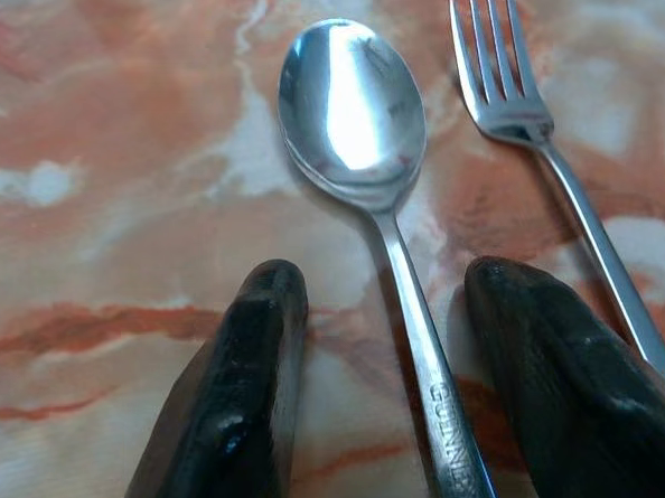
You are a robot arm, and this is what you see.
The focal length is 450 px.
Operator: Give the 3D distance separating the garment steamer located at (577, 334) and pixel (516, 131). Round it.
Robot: I can't tell, because I don't see any garment steamer.
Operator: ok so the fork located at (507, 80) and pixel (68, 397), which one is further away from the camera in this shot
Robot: The fork located at (507, 80).
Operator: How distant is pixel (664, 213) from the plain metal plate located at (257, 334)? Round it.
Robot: I can't tell, because I don't see any plain metal plate.
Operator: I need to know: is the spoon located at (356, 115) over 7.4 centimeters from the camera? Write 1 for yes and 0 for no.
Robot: 1
